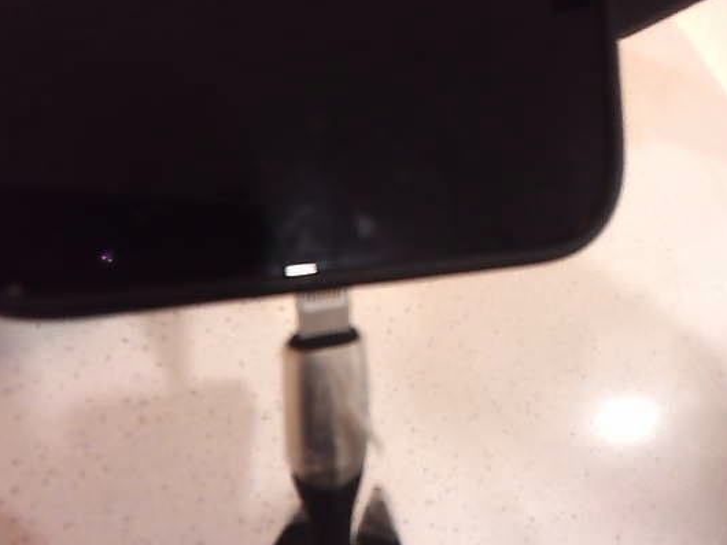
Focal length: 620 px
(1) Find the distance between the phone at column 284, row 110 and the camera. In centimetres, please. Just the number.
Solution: 6.3
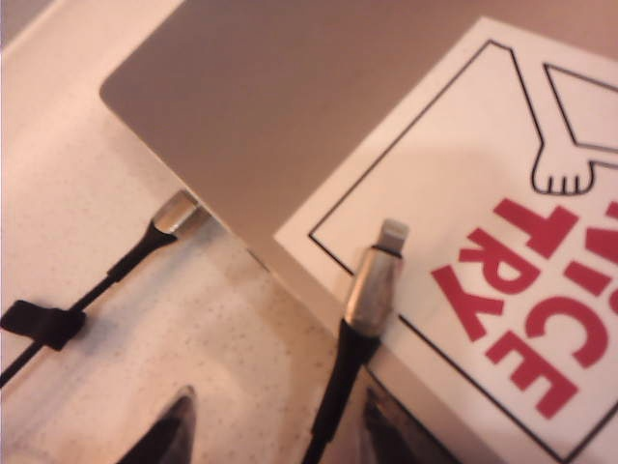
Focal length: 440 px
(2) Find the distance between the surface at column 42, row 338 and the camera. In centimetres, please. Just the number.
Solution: 15.4
